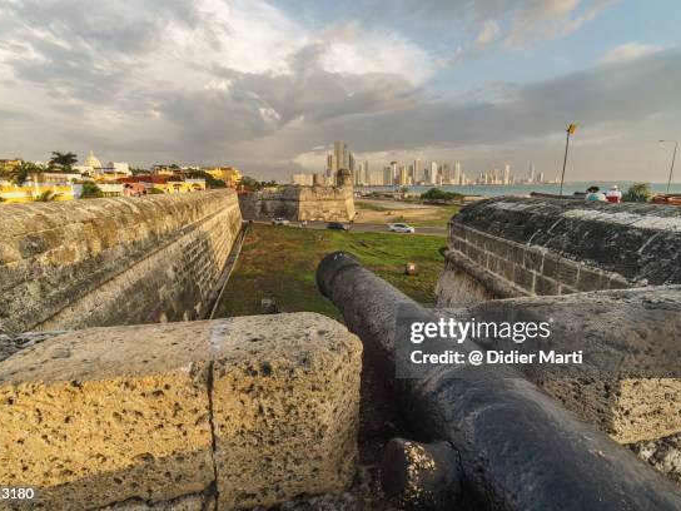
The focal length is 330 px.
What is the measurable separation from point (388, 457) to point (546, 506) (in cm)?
41

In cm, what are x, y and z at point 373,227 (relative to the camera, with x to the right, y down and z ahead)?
(307, -264, 3099)

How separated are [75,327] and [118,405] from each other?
3165 mm

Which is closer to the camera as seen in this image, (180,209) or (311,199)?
(180,209)

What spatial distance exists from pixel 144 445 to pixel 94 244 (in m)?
3.56

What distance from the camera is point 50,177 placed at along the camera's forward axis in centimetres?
3674

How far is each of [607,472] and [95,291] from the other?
15.0ft

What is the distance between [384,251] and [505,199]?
43.2 ft

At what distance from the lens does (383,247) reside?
771 inches

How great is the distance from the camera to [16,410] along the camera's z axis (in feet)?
3.14

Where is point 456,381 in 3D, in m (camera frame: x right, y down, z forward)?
(0.46, 0.50, 1.32)

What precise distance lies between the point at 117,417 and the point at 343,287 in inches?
84.4

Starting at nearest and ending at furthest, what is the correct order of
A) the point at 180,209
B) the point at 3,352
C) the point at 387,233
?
the point at 3,352 < the point at 180,209 < the point at 387,233

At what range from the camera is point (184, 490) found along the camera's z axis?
43.7 inches

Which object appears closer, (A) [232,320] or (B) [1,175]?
(A) [232,320]

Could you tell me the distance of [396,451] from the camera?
1.01m

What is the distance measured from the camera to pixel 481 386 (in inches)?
48.9

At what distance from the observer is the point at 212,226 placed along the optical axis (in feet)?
37.2

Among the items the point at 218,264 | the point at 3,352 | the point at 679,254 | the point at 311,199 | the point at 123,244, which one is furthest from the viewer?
the point at 311,199

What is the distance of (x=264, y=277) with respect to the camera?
11.7 m

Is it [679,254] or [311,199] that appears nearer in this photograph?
[679,254]

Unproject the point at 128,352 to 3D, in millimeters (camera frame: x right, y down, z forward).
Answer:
(-756, 345, 1132)

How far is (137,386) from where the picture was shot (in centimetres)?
99
